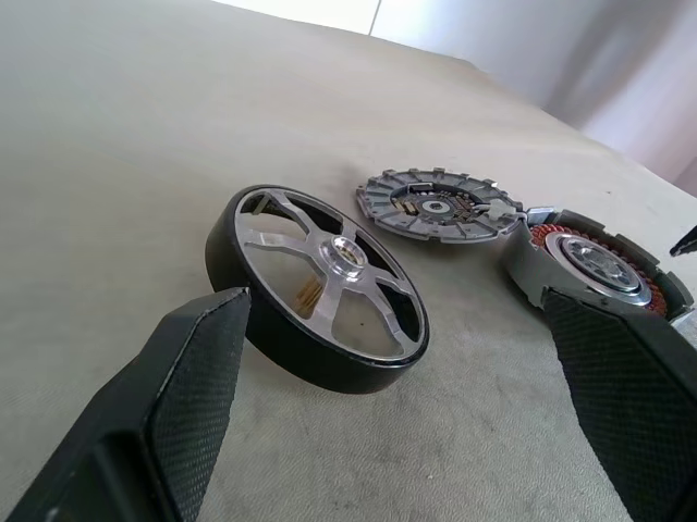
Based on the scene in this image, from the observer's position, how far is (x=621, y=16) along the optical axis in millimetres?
831

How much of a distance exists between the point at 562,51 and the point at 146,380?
993 millimetres

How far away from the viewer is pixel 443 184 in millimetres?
260

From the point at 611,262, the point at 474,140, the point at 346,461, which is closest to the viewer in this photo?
the point at 346,461

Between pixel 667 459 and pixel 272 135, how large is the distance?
0.253 m

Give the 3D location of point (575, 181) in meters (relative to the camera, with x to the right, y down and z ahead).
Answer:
(0.211, -0.078, 0.398)

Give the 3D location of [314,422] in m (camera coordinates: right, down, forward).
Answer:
(-0.010, 0.045, 0.122)

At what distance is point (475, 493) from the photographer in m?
0.120

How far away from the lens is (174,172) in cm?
20.0

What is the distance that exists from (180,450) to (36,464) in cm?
5.4

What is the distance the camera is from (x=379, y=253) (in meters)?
0.170

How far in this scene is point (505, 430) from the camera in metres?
0.141

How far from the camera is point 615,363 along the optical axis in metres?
0.074

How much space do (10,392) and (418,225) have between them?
170mm

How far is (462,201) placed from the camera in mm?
247

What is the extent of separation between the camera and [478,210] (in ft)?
0.771

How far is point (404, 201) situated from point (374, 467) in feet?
0.509

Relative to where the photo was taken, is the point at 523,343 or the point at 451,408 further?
the point at 523,343

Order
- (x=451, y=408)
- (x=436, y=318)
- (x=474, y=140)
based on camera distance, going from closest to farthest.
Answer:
1. (x=451, y=408)
2. (x=436, y=318)
3. (x=474, y=140)

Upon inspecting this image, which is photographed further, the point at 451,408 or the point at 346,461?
the point at 451,408

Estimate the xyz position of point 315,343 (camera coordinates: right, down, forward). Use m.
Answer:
(-0.009, 0.020, 0.109)

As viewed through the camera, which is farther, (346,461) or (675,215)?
(675,215)

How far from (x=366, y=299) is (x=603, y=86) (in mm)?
1035
